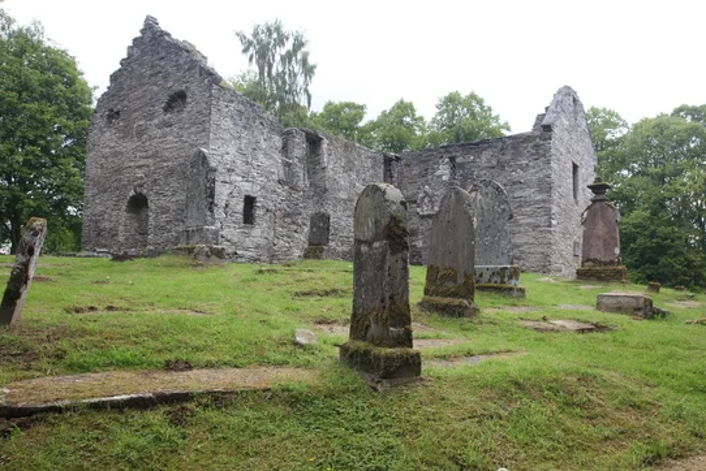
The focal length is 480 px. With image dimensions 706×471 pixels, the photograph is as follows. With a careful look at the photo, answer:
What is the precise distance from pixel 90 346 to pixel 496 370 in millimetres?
3756

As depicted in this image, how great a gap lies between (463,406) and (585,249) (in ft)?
43.5

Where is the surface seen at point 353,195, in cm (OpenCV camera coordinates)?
(4, -183, 2194)

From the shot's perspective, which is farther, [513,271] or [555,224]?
[555,224]

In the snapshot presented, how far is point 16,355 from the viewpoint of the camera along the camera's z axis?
4.19 meters

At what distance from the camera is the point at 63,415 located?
3.10 m

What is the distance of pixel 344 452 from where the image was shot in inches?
122

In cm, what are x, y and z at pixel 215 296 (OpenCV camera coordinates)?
(-222, 98, 781)

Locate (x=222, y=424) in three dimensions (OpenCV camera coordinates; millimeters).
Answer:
(-871, 1263, 3223)

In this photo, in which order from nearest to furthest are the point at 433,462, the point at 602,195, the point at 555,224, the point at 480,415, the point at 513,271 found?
the point at 433,462, the point at 480,415, the point at 513,271, the point at 602,195, the point at 555,224

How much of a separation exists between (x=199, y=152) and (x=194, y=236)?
92.0 inches

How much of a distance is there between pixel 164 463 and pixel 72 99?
86.4 feet

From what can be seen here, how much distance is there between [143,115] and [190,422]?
57.3 ft

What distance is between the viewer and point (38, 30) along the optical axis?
25898mm

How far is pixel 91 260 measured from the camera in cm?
1376

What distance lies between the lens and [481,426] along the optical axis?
3513 mm

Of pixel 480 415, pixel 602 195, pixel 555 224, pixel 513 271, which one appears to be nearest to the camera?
pixel 480 415

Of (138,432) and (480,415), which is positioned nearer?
(138,432)

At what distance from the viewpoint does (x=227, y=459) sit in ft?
9.59

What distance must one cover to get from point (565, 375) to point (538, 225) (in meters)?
16.3

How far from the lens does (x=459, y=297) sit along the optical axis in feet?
26.3

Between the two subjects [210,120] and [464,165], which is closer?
[210,120]

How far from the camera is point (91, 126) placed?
785 inches
